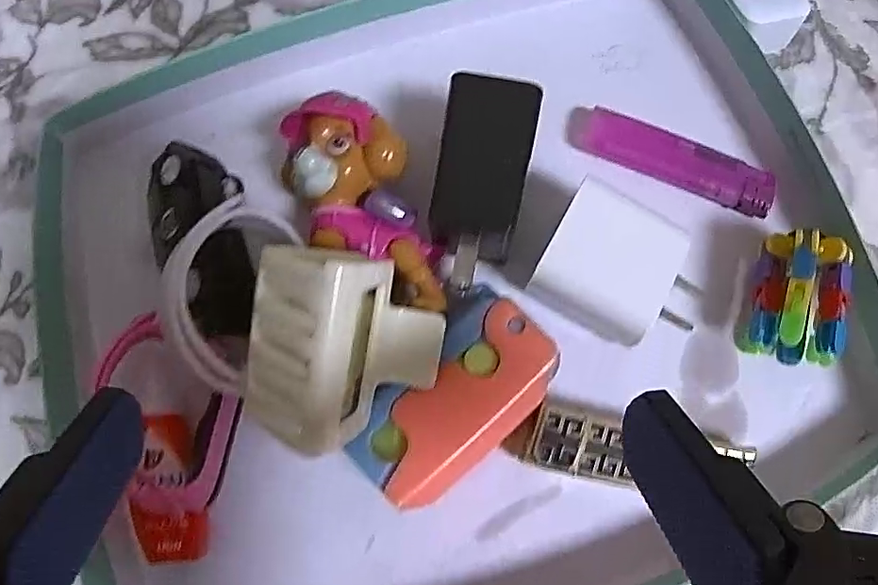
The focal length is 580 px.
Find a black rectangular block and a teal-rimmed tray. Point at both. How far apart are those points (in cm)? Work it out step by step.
Black rectangular block: pixel (486, 154), depth ≈ 17.2 cm
Teal-rimmed tray: pixel (800, 148), depth ≈ 17.9 cm
Offset across the image ≈ 13.0 cm
Depth offset = 17.9 − 17.2 = 0.7 cm
Distance = √(offset across the image² + depth offset²) = √(13.0² + 0.7²) = 13.0 cm
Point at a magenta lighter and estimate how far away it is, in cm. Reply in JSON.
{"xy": [670, 154], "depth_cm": 19.6}
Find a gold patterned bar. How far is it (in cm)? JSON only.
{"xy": [585, 446], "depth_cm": 15.9}
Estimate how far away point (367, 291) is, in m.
0.15
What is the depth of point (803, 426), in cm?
16.2
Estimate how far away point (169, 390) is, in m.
0.20
